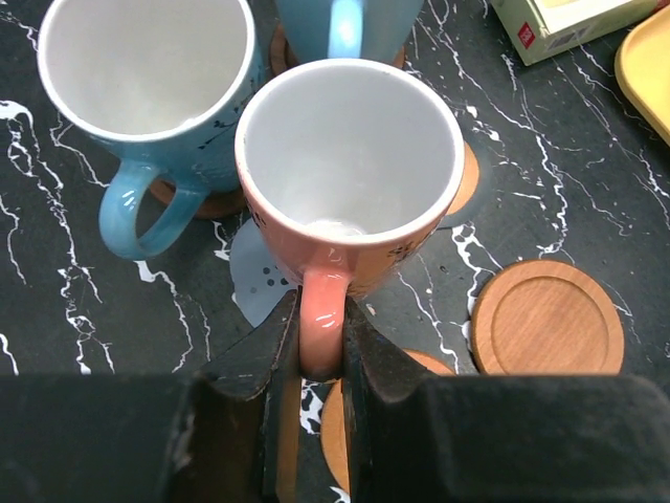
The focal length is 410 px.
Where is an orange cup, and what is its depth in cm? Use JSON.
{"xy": [350, 154], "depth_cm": 15.3}
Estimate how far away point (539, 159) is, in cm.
26.4
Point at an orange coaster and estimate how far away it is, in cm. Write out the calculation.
Position in the image: (545, 319)
Edges: (473, 316), (618, 316)
Size in the image = 618 - 473 = 145 px
Real size ~ 8.6 cm
Distance = focal length * real size / size in the image = 410 * 8.6 / 145 = 24.3 cm
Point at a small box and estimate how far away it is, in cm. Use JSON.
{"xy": [542, 28], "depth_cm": 24.3}
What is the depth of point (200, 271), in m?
0.249
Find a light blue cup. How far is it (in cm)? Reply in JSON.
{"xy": [331, 28], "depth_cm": 16.5}
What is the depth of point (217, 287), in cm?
24.7
